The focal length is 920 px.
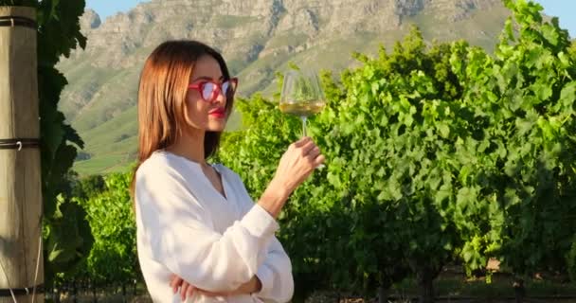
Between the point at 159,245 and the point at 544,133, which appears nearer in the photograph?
the point at 159,245

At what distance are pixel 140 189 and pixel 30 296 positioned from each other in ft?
3.78

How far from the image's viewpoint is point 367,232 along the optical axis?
12.5m

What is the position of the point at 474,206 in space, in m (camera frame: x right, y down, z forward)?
(2.06, 0.61, 10.20)

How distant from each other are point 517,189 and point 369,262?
10.5 ft

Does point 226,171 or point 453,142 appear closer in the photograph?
point 226,171

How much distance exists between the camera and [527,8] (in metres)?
9.13

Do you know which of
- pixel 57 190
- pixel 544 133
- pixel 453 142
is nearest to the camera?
pixel 57 190

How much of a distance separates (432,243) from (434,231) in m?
0.16

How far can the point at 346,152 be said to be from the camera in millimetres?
12891

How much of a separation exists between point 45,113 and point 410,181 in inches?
317

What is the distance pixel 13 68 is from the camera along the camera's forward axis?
354 cm

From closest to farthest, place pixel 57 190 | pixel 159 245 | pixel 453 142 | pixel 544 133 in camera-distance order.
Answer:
pixel 159 245 < pixel 57 190 < pixel 544 133 < pixel 453 142

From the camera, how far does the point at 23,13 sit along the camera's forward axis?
3.64 m

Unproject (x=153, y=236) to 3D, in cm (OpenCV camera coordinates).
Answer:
(-37, 24, 256)

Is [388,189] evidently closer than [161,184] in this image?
No

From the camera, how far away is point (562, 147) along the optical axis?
29.3ft

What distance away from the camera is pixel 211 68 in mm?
2699

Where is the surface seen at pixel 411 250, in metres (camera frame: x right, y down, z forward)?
(1.54, 1.24, 11.52)

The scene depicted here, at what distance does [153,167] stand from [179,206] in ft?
0.54

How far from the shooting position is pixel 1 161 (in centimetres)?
347

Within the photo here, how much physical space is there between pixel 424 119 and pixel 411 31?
37.0m

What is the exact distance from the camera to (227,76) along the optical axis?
2816 millimetres
